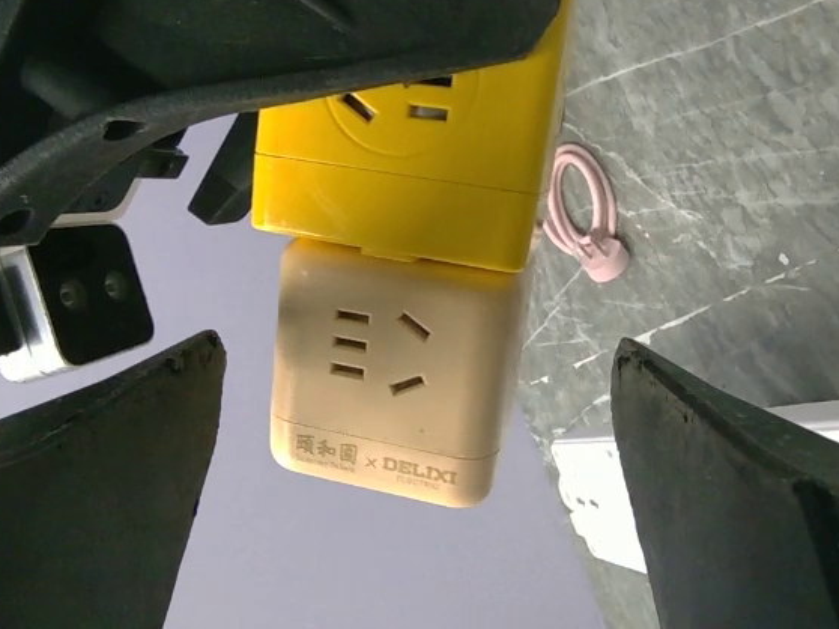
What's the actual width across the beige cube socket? 5.5 cm
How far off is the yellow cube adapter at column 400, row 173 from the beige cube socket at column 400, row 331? 3.5 cm
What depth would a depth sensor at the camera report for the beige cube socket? 14.2 cm
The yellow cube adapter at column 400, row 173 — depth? 12.9 cm
